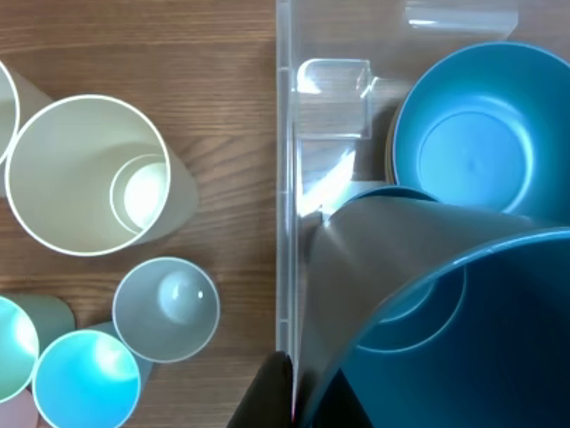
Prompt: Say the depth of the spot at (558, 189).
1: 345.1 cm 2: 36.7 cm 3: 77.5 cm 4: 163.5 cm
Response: 2

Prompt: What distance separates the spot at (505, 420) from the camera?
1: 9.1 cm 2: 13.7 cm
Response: 2

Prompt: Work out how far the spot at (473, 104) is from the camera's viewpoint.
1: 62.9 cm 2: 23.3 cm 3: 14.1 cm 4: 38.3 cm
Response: 4

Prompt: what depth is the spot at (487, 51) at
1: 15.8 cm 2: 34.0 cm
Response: 2

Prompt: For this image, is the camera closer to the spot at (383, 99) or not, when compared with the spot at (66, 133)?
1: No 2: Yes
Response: 1

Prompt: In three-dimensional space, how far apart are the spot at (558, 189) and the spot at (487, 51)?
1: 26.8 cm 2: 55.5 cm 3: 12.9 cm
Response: 3

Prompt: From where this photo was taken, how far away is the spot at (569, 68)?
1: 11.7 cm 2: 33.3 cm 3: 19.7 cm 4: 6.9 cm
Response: 2

